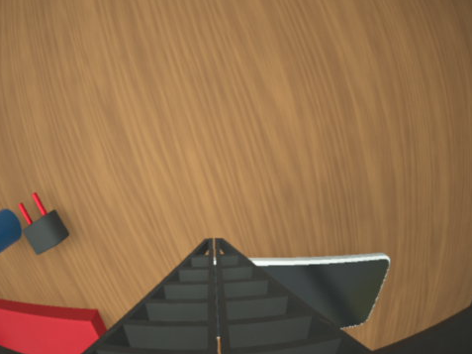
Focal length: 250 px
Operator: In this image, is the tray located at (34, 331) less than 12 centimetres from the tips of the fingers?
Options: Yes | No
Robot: No
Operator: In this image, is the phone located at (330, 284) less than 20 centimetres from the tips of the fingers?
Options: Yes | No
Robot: Yes
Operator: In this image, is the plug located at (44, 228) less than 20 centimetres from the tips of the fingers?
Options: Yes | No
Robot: Yes
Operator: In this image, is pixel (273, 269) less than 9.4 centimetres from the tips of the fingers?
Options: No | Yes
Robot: Yes
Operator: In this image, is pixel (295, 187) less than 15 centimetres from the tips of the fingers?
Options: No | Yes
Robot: Yes
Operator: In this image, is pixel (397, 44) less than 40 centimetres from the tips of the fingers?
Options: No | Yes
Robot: Yes
